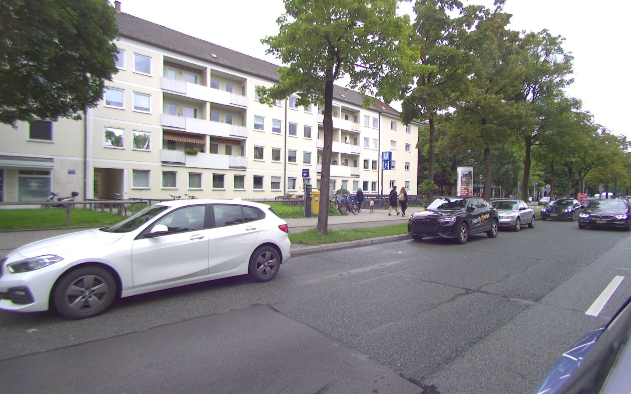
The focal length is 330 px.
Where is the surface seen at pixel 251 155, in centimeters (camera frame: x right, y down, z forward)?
(-594, -368, 3260)

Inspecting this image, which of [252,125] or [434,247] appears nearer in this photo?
[434,247]

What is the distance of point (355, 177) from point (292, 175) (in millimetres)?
10750

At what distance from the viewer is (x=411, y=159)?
52.7 meters

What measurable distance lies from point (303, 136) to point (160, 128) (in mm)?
15512

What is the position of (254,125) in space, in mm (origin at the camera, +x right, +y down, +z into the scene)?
(-6677, -7731, 38642)

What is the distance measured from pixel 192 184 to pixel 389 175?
29899mm

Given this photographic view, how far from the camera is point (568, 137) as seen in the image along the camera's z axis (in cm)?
2071

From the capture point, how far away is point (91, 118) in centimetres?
2354

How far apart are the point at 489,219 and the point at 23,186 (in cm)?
2680

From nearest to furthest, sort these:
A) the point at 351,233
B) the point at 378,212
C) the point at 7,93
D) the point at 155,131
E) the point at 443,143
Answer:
the point at 351,233 < the point at 7,93 < the point at 443,143 < the point at 378,212 < the point at 155,131

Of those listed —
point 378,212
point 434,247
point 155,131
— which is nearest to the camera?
point 434,247

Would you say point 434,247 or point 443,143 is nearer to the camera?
point 434,247

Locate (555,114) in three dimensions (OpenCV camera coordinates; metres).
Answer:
(15.46, -4.84, 20.66)

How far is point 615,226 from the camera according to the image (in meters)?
16.1

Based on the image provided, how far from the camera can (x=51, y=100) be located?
45.0 ft

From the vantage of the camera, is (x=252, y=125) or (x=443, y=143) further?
(x=252, y=125)

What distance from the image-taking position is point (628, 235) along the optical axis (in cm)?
1249

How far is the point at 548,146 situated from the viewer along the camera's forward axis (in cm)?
2580

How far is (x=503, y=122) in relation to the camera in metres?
19.8

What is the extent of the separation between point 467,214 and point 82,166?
24.9 m

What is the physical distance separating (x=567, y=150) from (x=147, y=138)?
106ft

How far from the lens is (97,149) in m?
23.8
